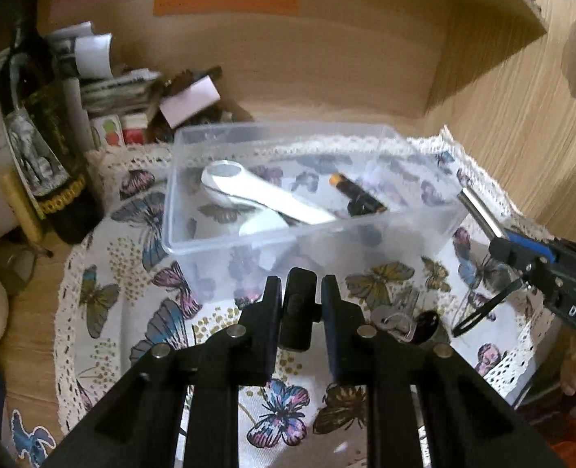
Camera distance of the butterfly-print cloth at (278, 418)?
0.131 m
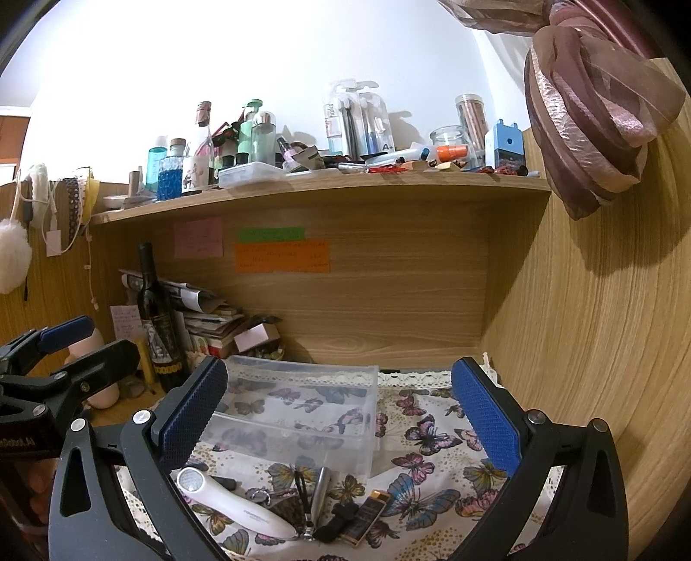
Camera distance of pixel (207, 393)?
0.087 m
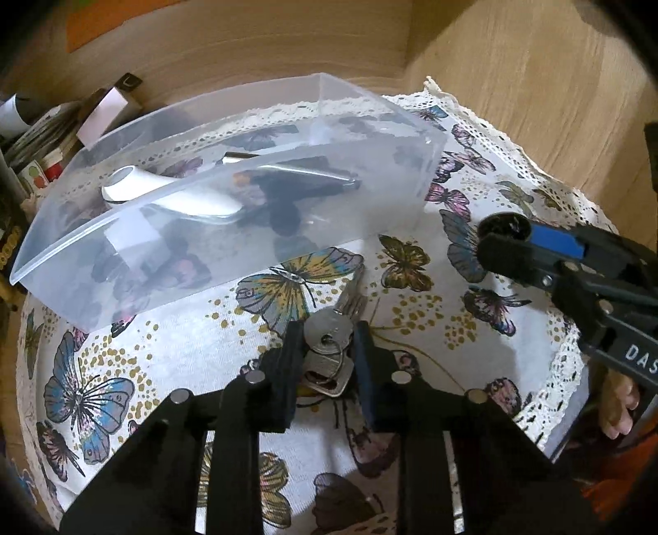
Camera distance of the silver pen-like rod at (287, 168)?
0.098 m
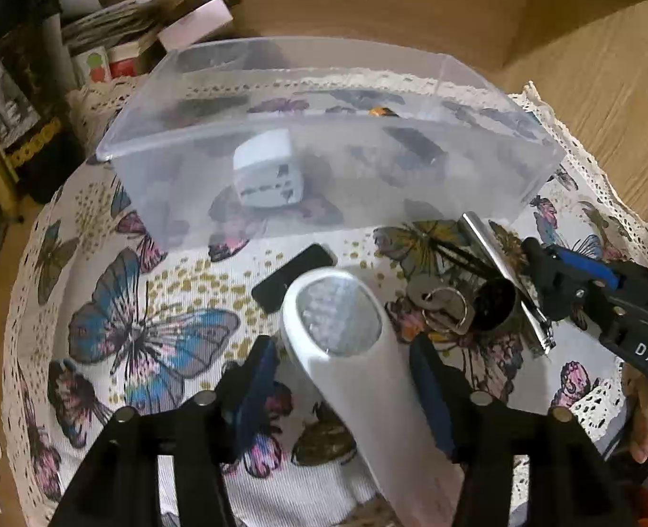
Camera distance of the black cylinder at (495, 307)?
0.134 m
